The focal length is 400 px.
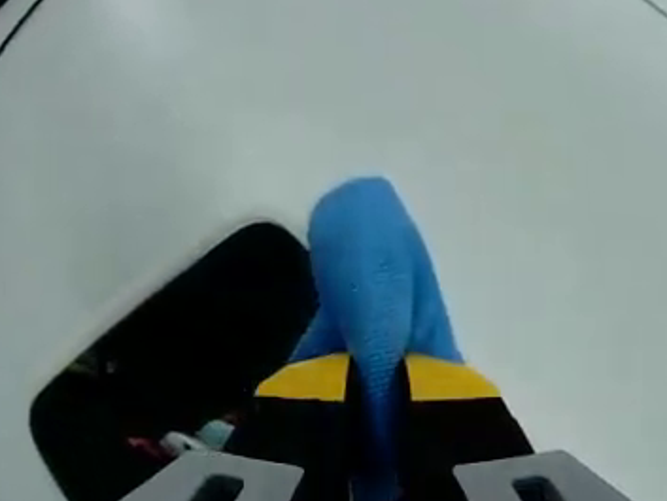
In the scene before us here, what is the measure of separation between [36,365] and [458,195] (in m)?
0.21

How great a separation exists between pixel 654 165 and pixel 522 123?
7.9 cm

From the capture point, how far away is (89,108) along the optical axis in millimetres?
188

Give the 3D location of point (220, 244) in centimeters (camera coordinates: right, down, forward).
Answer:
(-4.4, -0.1, 15.2)

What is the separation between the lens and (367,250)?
125 millimetres

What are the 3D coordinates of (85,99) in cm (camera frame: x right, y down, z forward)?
(-14.8, -8.1, 19.0)

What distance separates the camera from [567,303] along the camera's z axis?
13.8 cm

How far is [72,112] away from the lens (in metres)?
0.19

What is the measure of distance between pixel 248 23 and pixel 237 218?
121 mm

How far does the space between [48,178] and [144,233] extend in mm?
80

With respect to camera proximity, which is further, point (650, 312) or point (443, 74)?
point (443, 74)

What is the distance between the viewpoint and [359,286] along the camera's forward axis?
4.74 inches

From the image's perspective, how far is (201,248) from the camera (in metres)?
0.16

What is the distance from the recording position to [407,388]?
0.09 m

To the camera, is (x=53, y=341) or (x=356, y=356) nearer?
(x=356, y=356)

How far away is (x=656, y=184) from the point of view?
0.490 feet

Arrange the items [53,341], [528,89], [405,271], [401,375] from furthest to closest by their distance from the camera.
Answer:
[528,89], [53,341], [405,271], [401,375]

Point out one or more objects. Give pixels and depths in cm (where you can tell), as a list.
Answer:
- mirror [174,360]
- cloth [373,286]: 12.0 cm
